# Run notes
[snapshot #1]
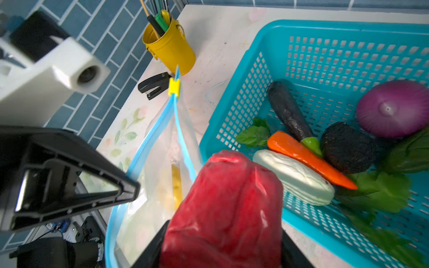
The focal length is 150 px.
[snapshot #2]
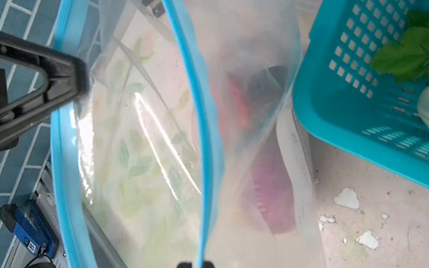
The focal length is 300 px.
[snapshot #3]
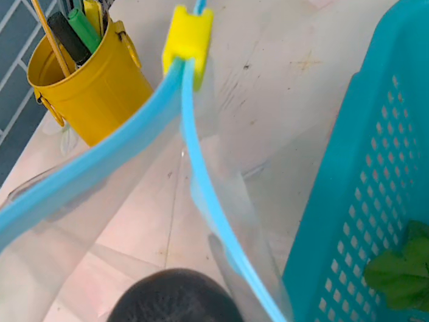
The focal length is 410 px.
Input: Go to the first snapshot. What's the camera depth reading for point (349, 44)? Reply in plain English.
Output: It's roughly 220 mm from the lens.
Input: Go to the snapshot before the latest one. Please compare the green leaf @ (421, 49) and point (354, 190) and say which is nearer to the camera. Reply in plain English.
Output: The green leaf @ (421, 49).
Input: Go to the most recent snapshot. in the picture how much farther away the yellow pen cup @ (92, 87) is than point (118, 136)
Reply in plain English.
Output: About 303 mm further away.
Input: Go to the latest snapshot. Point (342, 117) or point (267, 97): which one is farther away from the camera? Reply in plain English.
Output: Point (267, 97) sits farther back.
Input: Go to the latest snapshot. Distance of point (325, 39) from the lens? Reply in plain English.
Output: About 449 mm.
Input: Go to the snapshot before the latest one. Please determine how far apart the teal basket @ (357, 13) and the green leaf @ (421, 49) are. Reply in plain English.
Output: About 63 mm, straight-line.
